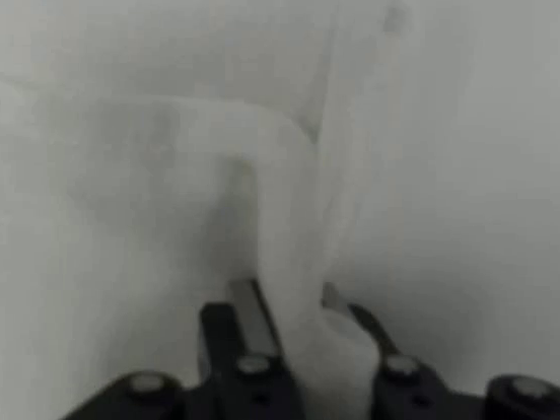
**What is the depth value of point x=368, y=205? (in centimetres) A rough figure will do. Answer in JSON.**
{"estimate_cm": 17}

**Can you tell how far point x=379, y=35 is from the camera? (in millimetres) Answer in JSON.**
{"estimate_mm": 159}

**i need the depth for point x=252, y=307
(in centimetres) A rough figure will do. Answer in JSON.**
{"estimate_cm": 16}

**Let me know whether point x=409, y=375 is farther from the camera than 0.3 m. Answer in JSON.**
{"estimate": false}

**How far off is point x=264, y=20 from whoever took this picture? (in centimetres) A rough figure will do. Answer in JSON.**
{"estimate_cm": 16}

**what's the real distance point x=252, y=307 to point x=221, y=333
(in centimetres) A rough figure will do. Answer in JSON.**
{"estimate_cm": 1}

